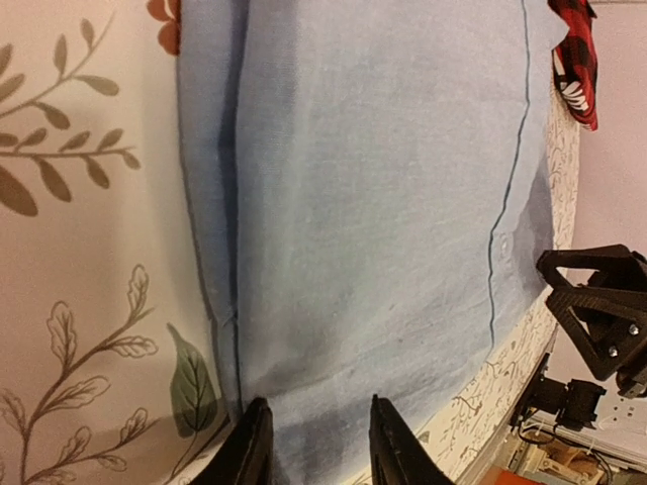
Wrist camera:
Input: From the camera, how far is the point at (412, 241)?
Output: 4.8in
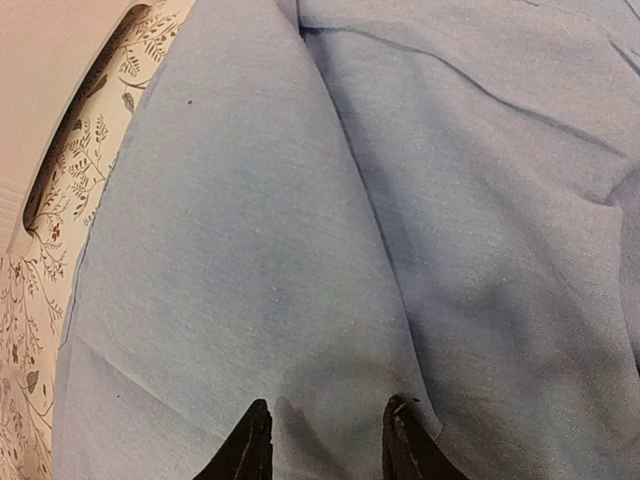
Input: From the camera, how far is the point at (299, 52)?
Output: 5.0in
